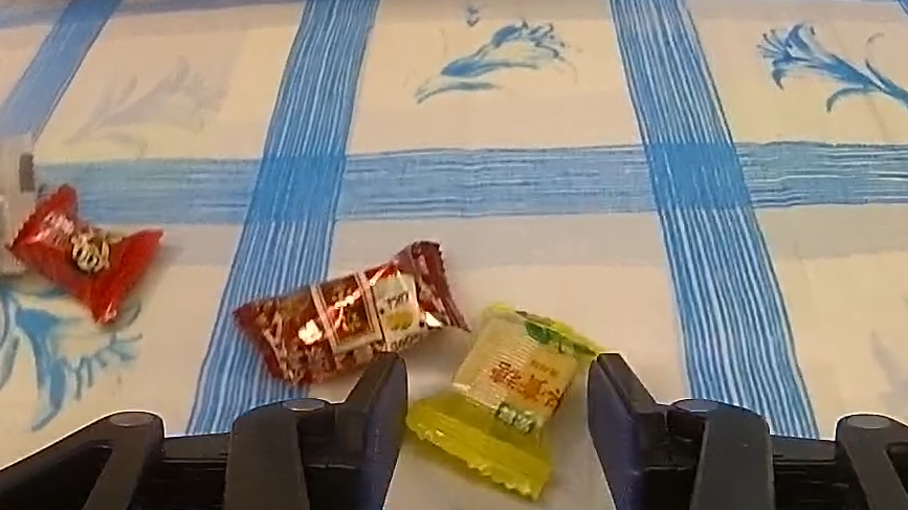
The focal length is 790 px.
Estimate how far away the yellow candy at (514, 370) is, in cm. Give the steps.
Real size ~ 3.7 cm
Opposite edges: (467, 465), (542, 316)
Apparent size = sqrt((542 - 467)**2 + (465 - 316)**2) = 167 px
Depth = focal length * real size / apparent size = 790 * 3.7 / 167 = 17.5 cm
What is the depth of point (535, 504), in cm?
15.7
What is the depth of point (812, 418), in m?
0.167
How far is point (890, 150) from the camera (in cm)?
22.8
